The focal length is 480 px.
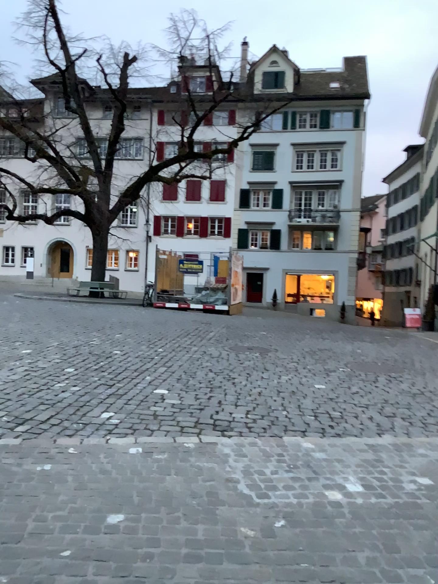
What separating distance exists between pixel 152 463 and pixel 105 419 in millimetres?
1133

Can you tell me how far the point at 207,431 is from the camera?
4.18 metres

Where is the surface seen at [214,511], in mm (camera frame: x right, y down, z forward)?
(-20, 1264, 2693)

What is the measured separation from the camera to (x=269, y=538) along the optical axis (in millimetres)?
2465

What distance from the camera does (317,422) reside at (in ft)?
14.8

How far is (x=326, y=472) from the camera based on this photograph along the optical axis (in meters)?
3.38

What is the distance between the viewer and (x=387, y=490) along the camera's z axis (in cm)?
314

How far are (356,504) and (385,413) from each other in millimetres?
2112

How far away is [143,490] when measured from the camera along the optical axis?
291cm

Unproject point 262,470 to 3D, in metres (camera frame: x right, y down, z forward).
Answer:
(0.31, 1.28, 3.35)

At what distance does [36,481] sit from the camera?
2.97 m

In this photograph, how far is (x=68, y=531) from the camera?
240 cm

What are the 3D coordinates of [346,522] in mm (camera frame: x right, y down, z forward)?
(719, 1324, 2686)

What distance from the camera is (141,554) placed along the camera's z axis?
2.27 meters
